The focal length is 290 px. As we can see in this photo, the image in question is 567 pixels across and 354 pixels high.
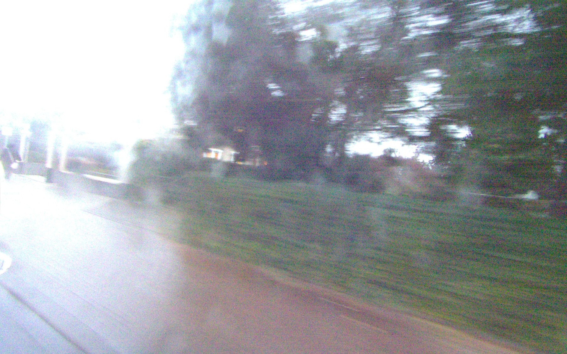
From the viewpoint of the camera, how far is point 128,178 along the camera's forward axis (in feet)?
33.2

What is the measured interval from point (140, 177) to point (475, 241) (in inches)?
402

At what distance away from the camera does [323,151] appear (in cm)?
541

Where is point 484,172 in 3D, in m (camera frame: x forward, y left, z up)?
(7.56, -5.17, 0.32)

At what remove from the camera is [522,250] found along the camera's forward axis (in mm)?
2915

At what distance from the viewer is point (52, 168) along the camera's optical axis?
14.0m

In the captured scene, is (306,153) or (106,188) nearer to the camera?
(306,153)

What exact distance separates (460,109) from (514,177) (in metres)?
7.50

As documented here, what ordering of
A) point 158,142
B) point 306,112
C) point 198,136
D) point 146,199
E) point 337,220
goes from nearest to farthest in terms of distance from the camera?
1. point 337,220
2. point 306,112
3. point 198,136
4. point 146,199
5. point 158,142

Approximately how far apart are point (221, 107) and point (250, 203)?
2.11 meters

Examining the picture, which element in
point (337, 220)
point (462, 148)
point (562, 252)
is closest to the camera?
point (562, 252)

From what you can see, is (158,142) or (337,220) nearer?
(337,220)

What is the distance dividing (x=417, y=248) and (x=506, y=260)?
0.84m

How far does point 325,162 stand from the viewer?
5.17m

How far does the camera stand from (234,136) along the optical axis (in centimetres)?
990

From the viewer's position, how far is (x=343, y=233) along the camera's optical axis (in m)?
3.75

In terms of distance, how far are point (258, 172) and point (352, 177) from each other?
227 cm

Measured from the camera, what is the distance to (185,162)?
12.1 m

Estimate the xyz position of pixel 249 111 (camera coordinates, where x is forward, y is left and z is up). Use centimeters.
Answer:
(930, 114, 225)

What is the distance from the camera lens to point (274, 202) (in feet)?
14.3

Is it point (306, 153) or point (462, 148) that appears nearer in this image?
point (462, 148)

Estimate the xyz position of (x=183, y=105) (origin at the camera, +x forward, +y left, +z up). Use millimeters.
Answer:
(5038, 1750, 1320)

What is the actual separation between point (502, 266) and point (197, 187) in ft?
14.5
